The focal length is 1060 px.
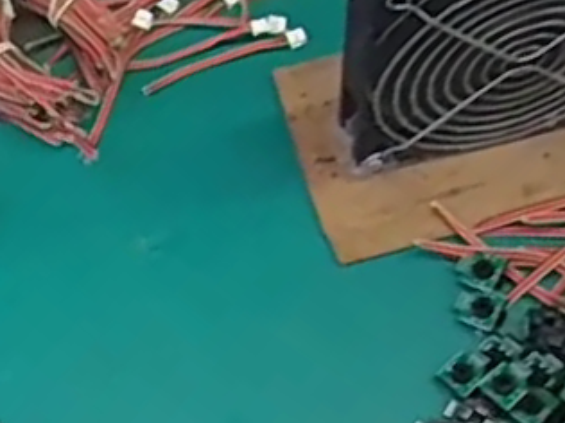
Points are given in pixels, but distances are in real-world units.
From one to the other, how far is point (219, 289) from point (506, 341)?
0.372 ft

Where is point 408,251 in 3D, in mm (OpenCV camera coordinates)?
(50, 16, 423)

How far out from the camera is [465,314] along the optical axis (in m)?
0.409

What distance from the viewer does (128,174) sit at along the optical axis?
1.451 ft

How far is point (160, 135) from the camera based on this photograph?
0.450 meters

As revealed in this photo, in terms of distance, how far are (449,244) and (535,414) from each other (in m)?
0.076

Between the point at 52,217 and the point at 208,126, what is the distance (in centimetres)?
7.7

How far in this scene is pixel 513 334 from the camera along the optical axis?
399 mm

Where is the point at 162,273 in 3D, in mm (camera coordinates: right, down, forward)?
(-49, 25, 426)

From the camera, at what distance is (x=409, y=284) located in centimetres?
41.9

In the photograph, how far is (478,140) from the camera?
0.435 metres

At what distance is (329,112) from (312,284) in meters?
0.078

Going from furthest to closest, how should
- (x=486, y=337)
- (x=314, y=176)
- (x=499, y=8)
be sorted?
(x=314, y=176) → (x=486, y=337) → (x=499, y=8)

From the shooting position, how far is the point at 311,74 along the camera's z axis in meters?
0.461

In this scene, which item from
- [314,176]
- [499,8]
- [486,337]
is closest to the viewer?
[499,8]

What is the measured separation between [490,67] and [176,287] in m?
0.149

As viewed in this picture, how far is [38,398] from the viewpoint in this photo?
0.399m

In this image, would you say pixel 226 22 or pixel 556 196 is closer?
pixel 556 196

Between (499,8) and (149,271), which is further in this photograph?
(149,271)

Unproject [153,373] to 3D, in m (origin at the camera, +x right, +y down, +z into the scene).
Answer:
(-0.050, 0.063, 0.409)

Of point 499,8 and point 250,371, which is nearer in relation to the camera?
point 499,8

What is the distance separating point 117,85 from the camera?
455 mm

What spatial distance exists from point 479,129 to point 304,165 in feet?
0.243
